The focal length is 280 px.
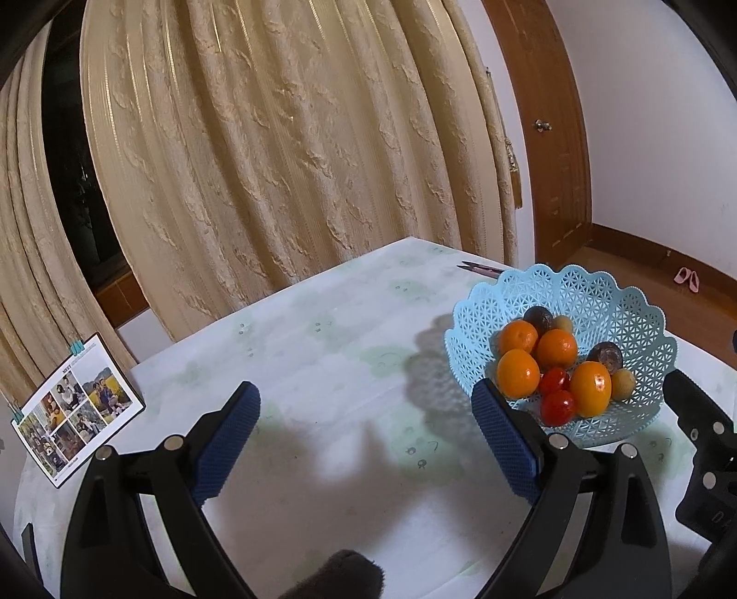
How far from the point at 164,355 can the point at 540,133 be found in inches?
70.04

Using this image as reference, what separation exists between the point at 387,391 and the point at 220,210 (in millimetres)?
606

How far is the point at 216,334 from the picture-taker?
42.9 cm

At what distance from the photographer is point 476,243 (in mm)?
904

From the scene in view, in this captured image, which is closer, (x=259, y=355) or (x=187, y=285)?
(x=259, y=355)

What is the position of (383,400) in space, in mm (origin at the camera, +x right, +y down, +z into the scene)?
(16, 90, 254)

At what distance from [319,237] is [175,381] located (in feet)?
1.63

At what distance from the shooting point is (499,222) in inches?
35.07

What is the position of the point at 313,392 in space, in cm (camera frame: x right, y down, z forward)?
(-5.5, 9.3, 28.6)

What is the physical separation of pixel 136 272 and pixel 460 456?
0.68 m

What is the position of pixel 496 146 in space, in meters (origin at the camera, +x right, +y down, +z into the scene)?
(0.436, -0.528, 0.766)

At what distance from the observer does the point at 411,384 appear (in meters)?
0.26

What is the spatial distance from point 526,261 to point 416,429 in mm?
1421

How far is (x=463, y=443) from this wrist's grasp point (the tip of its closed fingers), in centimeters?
12.1

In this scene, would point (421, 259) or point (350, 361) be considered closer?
point (350, 361)

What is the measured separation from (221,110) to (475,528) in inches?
28.51

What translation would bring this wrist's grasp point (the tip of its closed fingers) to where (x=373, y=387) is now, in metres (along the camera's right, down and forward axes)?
(0.008, 0.047, 0.141)

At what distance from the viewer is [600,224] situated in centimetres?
163.0

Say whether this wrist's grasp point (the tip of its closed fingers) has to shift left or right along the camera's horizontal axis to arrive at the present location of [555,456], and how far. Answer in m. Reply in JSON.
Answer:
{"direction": "right", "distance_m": 0.053}

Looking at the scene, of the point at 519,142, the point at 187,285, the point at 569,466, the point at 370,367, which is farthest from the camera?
the point at 519,142

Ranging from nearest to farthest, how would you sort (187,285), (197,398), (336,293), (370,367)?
(370,367) → (197,398) → (336,293) → (187,285)

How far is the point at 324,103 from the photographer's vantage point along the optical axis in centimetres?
61.6

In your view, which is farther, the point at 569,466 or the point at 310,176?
the point at 310,176

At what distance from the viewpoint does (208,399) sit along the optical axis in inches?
12.36

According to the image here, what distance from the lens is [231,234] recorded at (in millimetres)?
649

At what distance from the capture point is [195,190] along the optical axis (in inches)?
18.59

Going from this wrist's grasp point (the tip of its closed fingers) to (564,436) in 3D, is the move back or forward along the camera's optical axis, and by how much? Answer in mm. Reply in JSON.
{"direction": "back", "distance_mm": 66}
